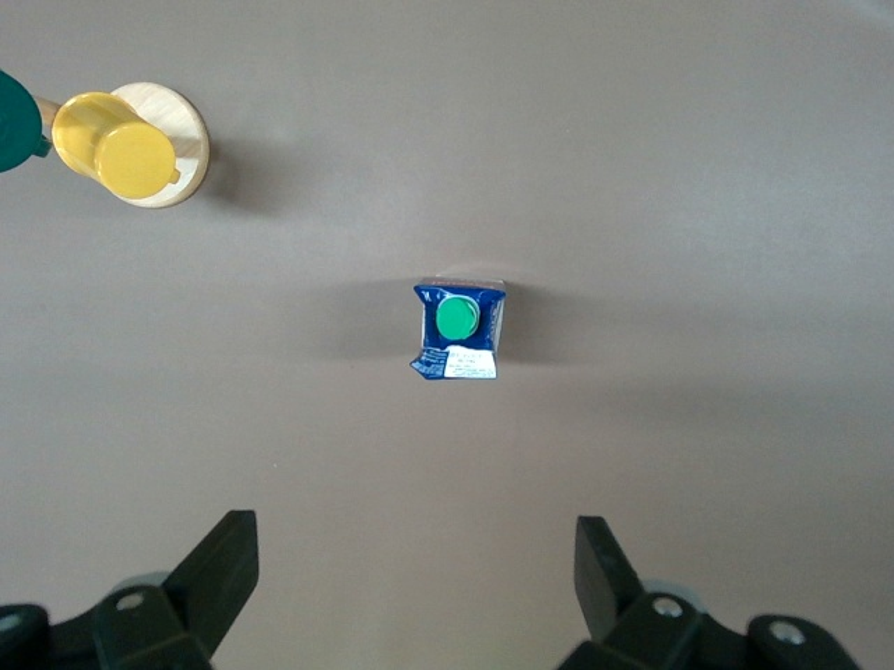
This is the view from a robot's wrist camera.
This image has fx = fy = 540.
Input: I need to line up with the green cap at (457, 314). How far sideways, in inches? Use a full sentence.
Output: Measured sideways from the fingers, the position of the green cap at (457, 314) is 0.6 inches to the right.
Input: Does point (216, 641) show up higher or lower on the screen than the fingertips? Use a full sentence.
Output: In the picture, point (216, 641) appears lower than the fingertips.
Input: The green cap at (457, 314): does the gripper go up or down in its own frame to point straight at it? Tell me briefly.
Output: Move up.
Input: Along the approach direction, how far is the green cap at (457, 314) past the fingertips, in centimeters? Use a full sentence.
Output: Projected onto the approach axis, the distance from the fingertips to the green cap at (457, 314) comes to 24.1 centimeters.
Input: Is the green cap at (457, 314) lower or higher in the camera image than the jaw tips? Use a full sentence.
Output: In the camera image, the green cap at (457, 314) appears higher than the jaw tips.
